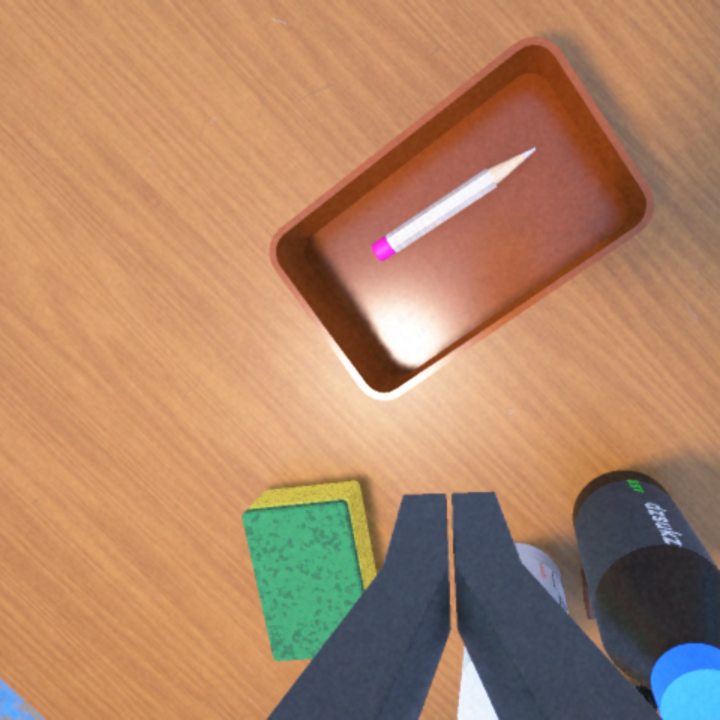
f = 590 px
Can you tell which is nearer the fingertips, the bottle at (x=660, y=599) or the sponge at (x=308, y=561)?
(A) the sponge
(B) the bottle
(B)
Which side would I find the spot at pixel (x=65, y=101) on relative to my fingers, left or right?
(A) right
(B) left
(B)
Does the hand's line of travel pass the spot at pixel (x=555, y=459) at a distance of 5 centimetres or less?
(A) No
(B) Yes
(A)
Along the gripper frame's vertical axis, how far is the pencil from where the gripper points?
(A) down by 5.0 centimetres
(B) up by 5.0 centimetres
(B)
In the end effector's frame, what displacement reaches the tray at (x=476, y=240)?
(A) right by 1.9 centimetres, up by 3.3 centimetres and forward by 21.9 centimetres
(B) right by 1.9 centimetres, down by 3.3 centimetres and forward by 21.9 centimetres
(A)
